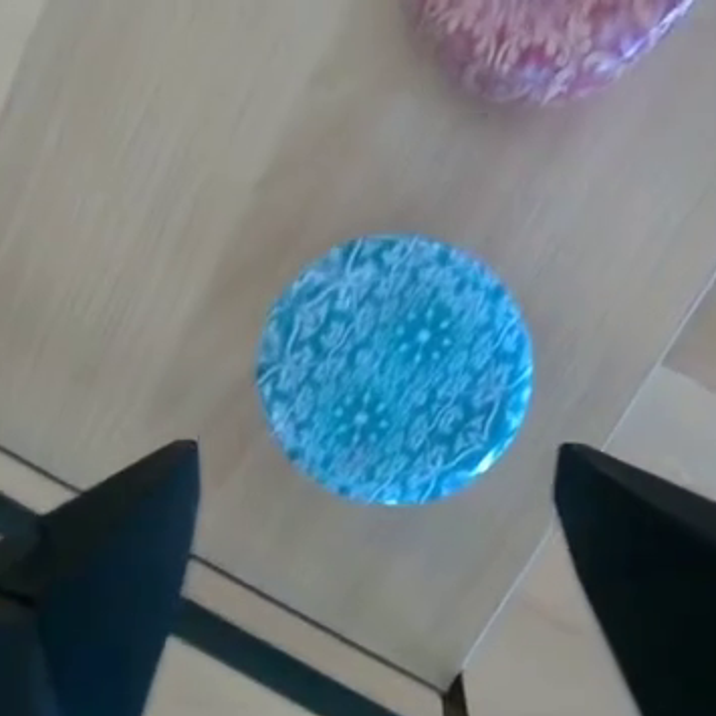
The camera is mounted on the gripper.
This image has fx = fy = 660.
Depth estimate for the pink disc at column 549, row 43, please.
I'd say 12.8 cm.
What does the blue patterned disc at column 392, row 368 measure across?
Just about 6.1 cm.
How far are the pink disc at column 549, row 43 and the blue patterned disc at column 392, row 368 from each other?
Best guess: 7.2 cm.
